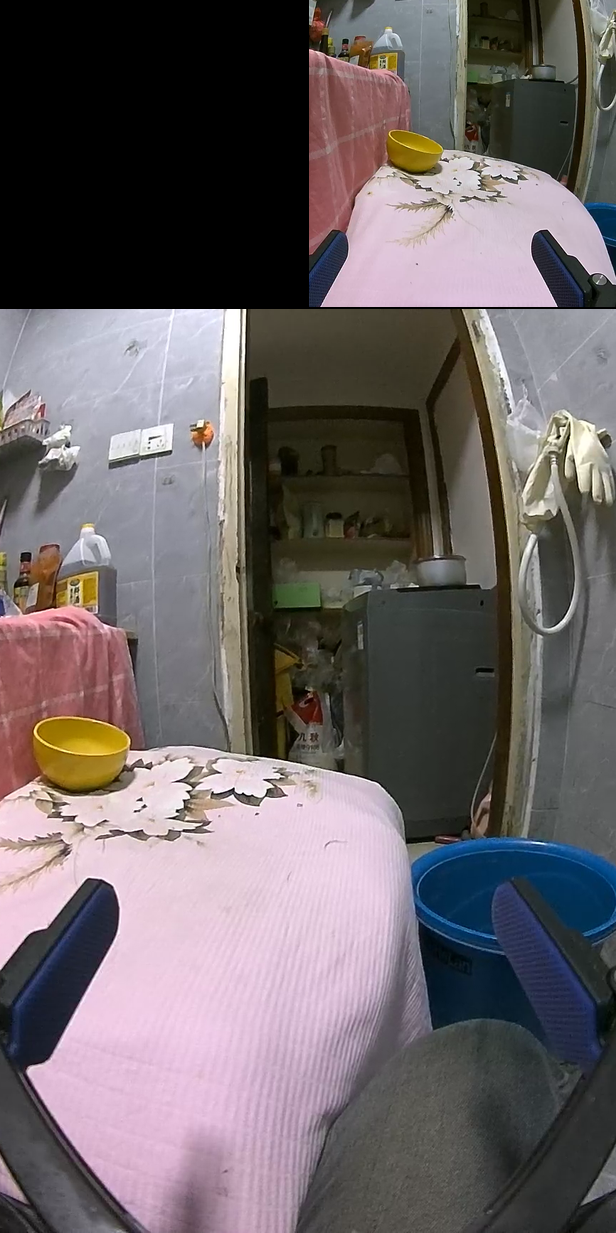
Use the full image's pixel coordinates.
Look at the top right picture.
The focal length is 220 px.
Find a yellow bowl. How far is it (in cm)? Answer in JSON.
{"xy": [414, 152], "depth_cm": 46.4}
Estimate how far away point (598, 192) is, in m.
1.004
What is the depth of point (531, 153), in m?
1.358
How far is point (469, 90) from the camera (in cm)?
197.4
